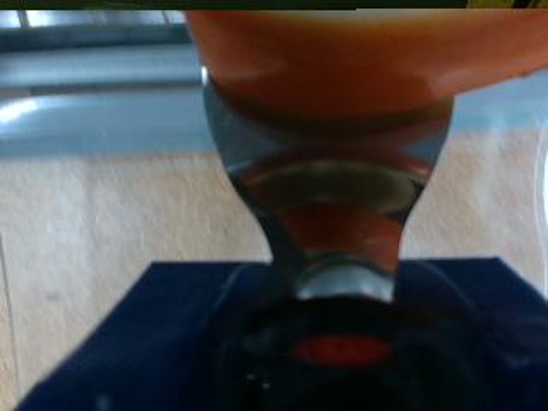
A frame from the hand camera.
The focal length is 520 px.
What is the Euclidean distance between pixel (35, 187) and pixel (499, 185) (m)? 0.242 m
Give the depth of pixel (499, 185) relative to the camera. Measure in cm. 28.5 cm
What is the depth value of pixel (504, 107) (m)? 0.215 m
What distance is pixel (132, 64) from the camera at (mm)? 185 mm
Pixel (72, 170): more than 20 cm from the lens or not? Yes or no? yes
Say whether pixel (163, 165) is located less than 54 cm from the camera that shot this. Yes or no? yes
